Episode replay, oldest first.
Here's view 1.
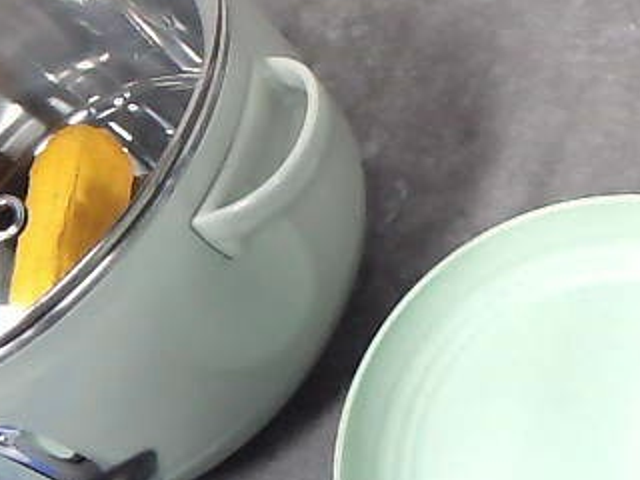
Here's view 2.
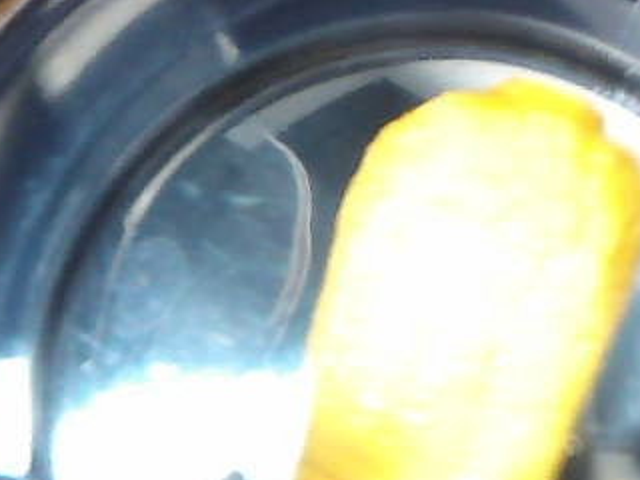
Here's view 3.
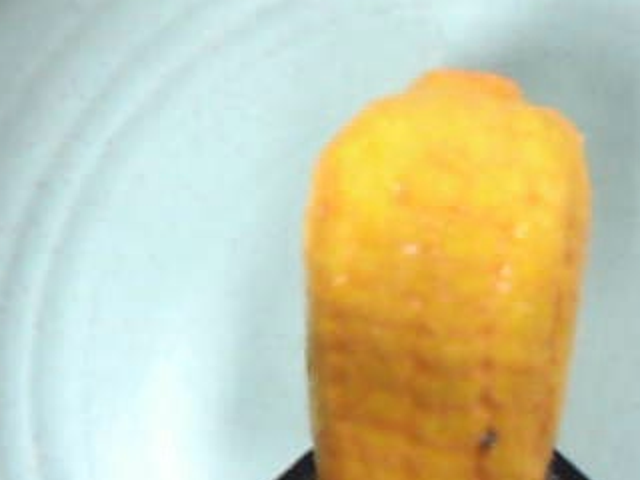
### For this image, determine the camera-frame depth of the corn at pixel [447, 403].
9.9 cm

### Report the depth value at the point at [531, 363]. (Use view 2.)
9.9 cm

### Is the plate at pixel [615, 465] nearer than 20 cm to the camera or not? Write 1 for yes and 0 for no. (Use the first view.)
0

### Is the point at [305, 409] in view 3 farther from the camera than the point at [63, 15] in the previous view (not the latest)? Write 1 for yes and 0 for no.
1

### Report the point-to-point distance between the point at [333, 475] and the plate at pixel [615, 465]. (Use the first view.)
12.3 cm

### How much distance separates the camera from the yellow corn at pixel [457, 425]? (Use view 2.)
9.9 cm

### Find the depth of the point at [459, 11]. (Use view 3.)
15.8 cm

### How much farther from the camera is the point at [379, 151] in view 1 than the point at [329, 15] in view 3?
30.9 cm

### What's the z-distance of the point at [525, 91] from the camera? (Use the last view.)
15.8 cm

